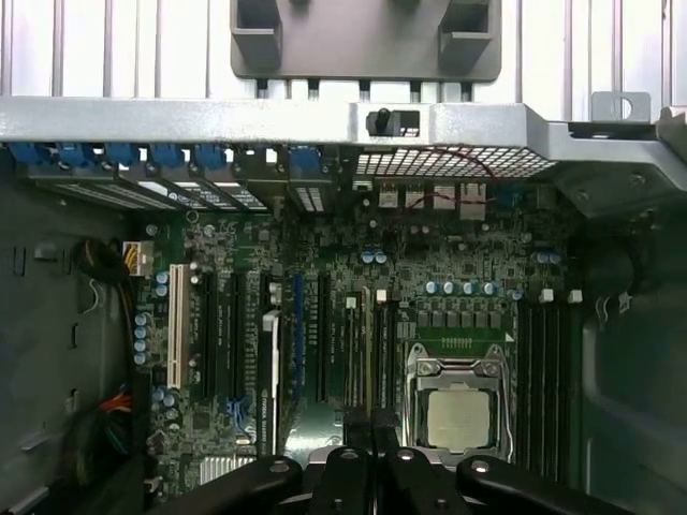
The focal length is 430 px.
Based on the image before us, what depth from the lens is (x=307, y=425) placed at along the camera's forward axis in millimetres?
304

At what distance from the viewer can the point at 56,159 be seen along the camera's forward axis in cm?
19.1

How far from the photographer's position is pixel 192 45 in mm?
328

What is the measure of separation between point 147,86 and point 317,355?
0.798 feet

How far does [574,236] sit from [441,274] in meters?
0.102

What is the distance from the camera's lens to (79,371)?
25.2 centimetres

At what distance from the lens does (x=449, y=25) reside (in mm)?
305

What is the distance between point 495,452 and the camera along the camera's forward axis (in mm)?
298

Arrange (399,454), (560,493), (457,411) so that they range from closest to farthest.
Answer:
(560,493) → (399,454) → (457,411)

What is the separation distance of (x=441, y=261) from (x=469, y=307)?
0.127ft

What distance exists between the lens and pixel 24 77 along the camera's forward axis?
0.325 m

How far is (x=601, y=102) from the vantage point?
174 millimetres

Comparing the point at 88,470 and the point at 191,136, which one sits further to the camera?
the point at 88,470

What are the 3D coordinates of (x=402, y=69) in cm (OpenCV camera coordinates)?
(4.6, -14.9, 32.3)

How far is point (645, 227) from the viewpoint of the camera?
24.3cm

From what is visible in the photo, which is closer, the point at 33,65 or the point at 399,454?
the point at 399,454

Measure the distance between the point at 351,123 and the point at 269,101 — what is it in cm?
3.1

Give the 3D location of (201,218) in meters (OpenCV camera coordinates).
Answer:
(-0.102, -0.033, 0.307)

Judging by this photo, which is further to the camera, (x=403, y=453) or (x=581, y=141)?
(x=581, y=141)

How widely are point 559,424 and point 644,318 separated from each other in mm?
103

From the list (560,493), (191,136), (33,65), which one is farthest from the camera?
(33,65)

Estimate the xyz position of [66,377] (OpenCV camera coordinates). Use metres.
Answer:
(-0.157, 0.065, 0.240)

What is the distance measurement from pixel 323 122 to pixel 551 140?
9.4 cm
